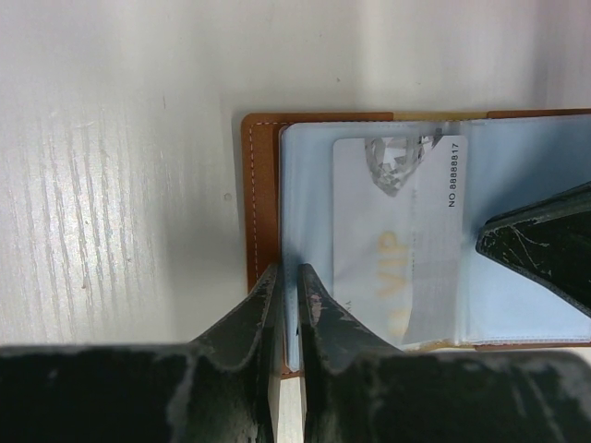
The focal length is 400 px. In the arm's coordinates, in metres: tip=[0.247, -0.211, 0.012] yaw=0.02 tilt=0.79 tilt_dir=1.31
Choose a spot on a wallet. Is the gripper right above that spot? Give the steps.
Wallet: at (564, 142)
Going straight down, the gripper lands at: (286, 268)
Error right in the picture ≈ 0.106 m
Error up in the picture ≈ 0.049 m
Picture right, in the arm's axes = (cos(yaw), sin(yaw)) = (cos(0.02), sin(0.02)) = (1.000, 0.020)
Picture up, in the arm's axes = (-sin(yaw), cos(yaw)) = (-0.020, 1.000)
Move = error right · picture right + error up · picture up = 0.106 · (1.000, 0.020) + 0.049 · (-0.020, 1.000) = (0.105, 0.051) m
New position = tip + move = (0.247, -0.211) + (0.105, 0.051) = (0.352, -0.160) m
Length of the move = √(0.105² + 0.051²) = 0.117 m
Lined up (within 0.02 m)? 0.117 ≥ 0.02, so no
